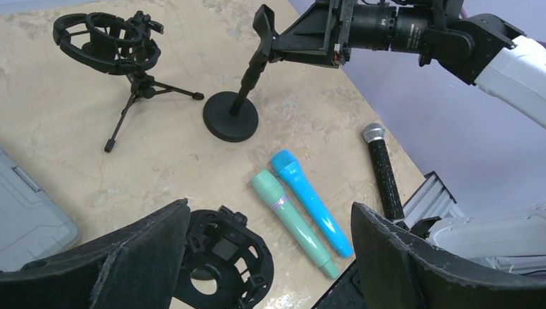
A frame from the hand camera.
Q: I want to know how far pixel [424, 160] is from pixel [198, 225]. I need it in centimetres.
A: 71 cm
Q: Estimate how far from the lens pixel [480, 80] is. I need it in centimetres.
A: 35 cm
Q: Is pixel [208, 100] less than 100 cm from the camera? Answer yes or no.
A: yes
Q: From the camera's point of view, is pixel [318, 220] or pixel [424, 160] farther away?
A: pixel [424, 160]
Q: Where along the depth axis is pixel [321, 298], counting from the camera (centimetres)?
A: 54 cm
